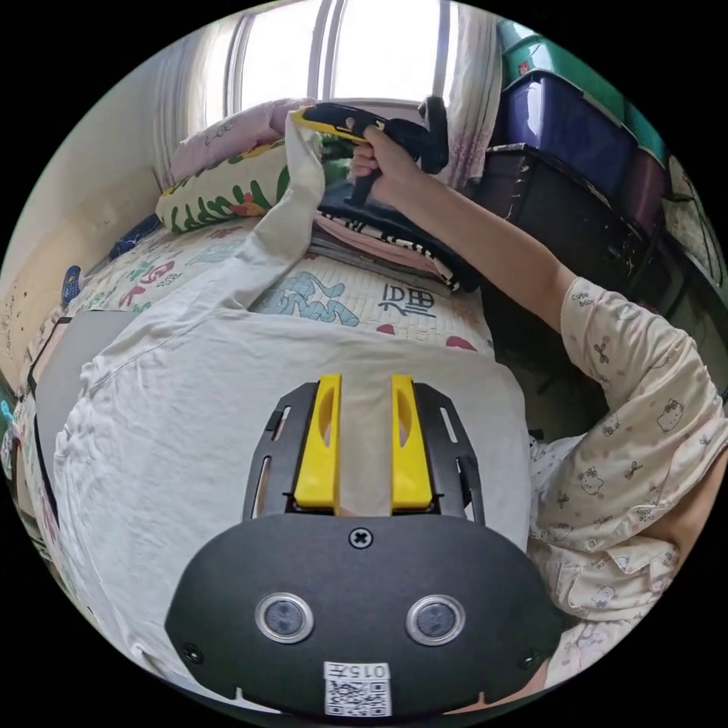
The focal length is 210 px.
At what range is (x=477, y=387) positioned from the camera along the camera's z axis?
0.297 m

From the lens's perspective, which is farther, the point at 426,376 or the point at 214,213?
the point at 214,213

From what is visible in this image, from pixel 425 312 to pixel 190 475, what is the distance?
47.1 centimetres

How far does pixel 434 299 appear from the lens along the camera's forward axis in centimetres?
44.9

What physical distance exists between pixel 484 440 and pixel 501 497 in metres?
0.079

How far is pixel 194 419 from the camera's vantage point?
22.2cm

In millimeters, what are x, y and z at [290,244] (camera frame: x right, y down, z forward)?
(-209, -341, 494)

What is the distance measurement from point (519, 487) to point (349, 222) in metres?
0.625

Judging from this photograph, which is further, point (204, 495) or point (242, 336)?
point (242, 336)

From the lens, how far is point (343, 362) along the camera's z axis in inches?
11.80

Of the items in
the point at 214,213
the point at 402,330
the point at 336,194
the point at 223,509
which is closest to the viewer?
the point at 223,509

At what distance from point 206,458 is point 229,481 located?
4.3 cm

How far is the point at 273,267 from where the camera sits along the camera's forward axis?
0.460 m

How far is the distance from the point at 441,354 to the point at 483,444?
149 mm

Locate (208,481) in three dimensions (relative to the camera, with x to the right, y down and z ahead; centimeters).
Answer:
(-18.3, 12.5, 18.5)

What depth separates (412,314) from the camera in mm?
409

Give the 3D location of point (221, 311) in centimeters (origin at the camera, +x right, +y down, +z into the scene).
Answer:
(-26.9, -11.1, 33.1)

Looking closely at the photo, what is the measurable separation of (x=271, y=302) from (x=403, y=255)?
305mm

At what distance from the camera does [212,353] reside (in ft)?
0.925

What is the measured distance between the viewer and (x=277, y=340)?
0.309 meters

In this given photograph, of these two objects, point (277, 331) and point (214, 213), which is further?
point (214, 213)

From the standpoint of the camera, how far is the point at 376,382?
11.27 inches

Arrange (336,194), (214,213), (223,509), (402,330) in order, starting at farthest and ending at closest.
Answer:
(214,213), (336,194), (402,330), (223,509)
